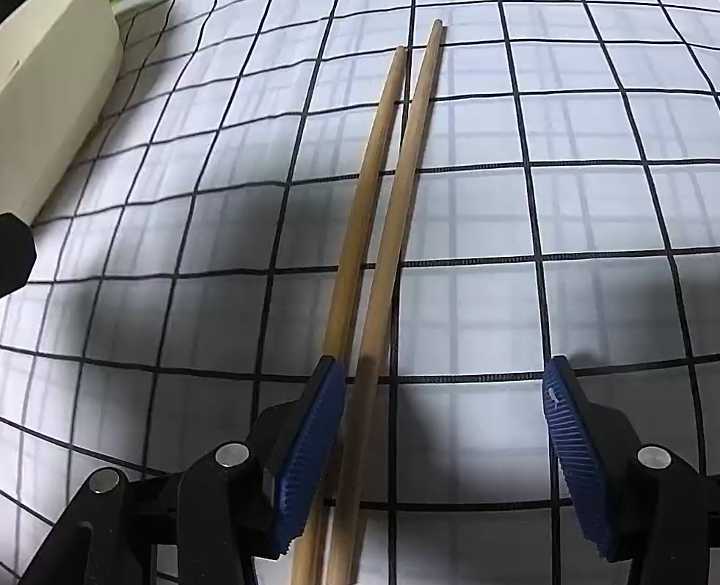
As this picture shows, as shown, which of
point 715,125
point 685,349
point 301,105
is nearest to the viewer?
point 685,349

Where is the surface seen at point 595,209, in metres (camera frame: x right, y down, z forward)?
(0.081, -0.029, 0.140)

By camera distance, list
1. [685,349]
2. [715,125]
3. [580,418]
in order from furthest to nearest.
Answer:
[715,125]
[685,349]
[580,418]

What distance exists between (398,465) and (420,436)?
0.011 metres

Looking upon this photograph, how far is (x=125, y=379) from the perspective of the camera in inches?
6.53

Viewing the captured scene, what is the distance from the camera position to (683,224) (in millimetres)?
128

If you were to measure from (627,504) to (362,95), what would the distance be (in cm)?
18.6

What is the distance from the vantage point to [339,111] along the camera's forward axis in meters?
0.189

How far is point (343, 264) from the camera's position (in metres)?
0.155

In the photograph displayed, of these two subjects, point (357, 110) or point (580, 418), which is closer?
point (580, 418)

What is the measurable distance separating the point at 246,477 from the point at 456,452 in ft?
0.224

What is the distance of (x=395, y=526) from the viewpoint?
0.121 meters

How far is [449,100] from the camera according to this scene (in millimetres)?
176

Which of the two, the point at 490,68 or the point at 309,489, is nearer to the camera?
the point at 309,489

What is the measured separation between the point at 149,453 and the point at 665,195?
215mm

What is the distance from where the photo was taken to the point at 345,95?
0.633ft

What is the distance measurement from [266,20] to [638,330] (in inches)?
10.22

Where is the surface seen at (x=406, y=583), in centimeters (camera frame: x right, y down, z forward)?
(1.0, 8.6, 11.3)

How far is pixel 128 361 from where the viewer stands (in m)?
0.169

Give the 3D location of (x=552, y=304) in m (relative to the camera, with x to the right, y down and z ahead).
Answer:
(0.060, 0.004, 0.133)

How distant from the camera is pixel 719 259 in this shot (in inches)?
4.69

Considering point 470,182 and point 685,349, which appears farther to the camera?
point 470,182

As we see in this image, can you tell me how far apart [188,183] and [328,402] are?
0.451 ft
